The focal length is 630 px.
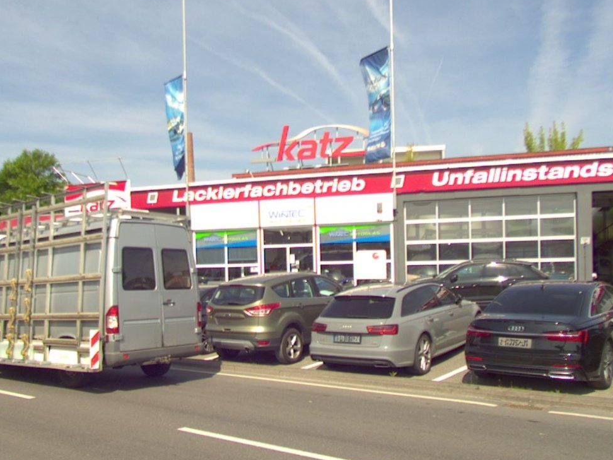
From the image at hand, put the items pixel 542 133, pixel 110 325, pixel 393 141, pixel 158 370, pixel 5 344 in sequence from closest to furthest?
pixel 158 370
pixel 110 325
pixel 5 344
pixel 393 141
pixel 542 133

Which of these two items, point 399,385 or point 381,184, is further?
point 381,184

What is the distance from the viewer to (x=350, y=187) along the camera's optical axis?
881 inches

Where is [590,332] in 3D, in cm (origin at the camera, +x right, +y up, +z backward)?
(373, -134, -879)

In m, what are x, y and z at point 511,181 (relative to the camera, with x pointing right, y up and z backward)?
(6.50, 1.47, -21.30)

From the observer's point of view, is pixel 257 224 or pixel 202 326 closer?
pixel 202 326

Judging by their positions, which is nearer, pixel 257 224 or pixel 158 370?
pixel 158 370

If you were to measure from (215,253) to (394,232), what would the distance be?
13.1 meters

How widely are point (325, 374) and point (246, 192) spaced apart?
44.6 feet

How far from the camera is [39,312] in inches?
377

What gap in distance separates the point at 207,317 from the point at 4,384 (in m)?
3.70

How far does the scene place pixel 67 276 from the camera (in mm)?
9116

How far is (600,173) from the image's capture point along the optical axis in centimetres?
2082

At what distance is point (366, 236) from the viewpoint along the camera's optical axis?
22.4 metres

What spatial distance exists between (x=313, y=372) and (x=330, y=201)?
40.7 feet

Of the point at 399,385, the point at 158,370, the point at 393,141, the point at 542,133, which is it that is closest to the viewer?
the point at 158,370

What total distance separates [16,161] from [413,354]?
4556 centimetres

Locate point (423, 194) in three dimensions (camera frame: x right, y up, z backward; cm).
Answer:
(387, 113, -2193)

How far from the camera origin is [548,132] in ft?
137

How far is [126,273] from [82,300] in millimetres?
1170

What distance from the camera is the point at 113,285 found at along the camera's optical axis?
28.1 feet

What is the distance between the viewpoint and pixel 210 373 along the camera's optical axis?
10038 millimetres

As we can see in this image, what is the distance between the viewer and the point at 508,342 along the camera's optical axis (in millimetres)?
9226
